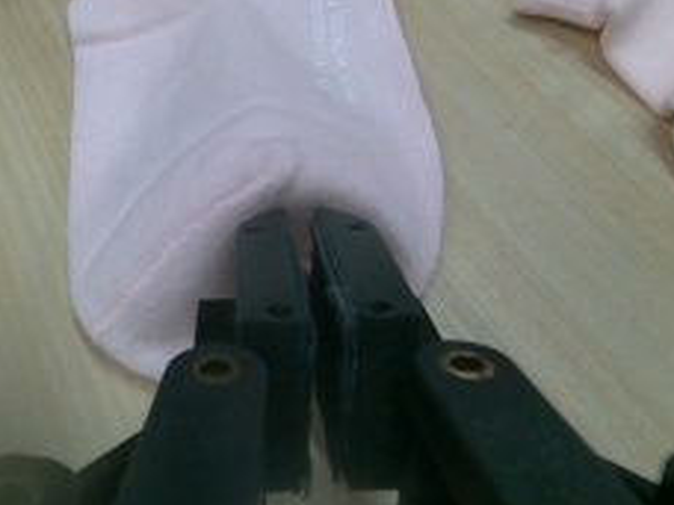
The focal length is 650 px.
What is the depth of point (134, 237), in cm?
10.4
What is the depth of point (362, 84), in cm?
13.5
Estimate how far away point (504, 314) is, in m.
0.11
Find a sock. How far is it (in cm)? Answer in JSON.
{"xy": [252, 113], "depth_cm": 11.6}
